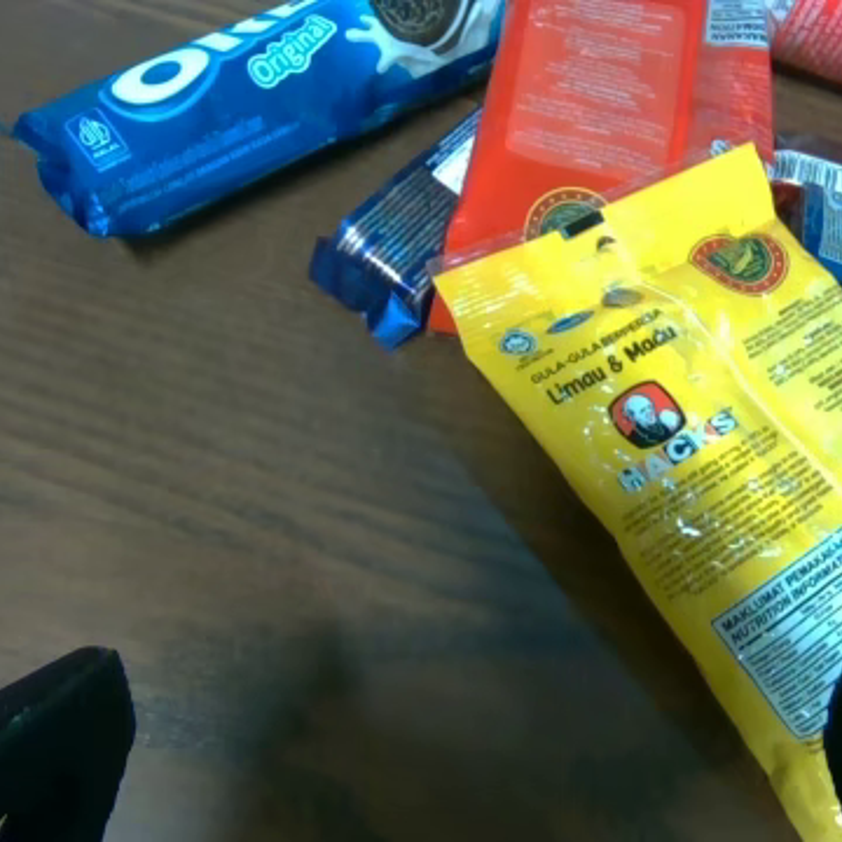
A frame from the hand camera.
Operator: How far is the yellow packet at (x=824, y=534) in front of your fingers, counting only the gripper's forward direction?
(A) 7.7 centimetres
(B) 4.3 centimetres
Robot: A
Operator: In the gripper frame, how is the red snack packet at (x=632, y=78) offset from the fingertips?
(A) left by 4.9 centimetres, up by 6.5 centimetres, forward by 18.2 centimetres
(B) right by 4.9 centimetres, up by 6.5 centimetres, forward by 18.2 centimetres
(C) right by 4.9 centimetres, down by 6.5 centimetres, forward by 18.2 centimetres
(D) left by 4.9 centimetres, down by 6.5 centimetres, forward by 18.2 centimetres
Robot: B
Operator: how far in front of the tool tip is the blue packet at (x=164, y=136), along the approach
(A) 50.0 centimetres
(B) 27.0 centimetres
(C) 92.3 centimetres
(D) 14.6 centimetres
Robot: D
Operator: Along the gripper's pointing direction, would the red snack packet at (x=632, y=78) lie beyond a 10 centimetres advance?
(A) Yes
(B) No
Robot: A
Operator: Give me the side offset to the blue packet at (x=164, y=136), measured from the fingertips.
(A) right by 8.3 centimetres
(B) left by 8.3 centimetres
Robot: B
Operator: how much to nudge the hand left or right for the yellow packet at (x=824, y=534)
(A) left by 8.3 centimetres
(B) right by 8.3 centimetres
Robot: B
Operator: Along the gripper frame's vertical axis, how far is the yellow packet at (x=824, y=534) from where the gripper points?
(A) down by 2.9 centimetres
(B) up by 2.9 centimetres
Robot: A
